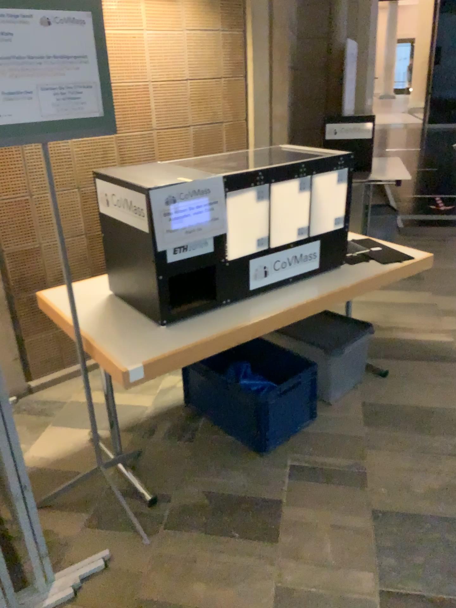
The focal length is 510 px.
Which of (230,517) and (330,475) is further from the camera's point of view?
(330,475)

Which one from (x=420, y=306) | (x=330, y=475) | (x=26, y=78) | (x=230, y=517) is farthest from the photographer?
(x=420, y=306)

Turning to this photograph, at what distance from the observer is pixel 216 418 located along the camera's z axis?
98.4 inches

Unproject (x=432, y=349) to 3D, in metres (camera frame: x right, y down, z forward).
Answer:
(1.24, 0.31, 3.08)

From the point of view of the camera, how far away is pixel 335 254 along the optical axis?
2.36m

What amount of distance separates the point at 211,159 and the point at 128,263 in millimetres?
616

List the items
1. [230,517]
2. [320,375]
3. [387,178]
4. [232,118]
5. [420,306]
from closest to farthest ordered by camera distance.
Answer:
[230,517]
[320,375]
[232,118]
[420,306]
[387,178]

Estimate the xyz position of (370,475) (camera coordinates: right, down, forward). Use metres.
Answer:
(0.61, 0.75, 2.15)

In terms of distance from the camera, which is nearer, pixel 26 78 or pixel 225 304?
pixel 26 78

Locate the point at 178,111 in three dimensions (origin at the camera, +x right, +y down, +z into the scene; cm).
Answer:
(-28, -108, 295)

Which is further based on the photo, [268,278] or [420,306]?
[420,306]

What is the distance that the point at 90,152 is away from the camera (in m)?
2.72

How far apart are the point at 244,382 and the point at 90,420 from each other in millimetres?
779

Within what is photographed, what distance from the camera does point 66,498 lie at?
6.86ft

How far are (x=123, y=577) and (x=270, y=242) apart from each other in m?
1.34

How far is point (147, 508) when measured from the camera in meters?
2.03

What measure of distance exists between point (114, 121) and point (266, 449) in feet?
6.08

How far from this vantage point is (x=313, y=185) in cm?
212

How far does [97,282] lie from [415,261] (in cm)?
153

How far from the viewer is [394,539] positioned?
6.06ft

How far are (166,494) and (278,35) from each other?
2797 mm

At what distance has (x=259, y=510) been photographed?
2002 mm

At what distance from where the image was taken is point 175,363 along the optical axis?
1724 mm
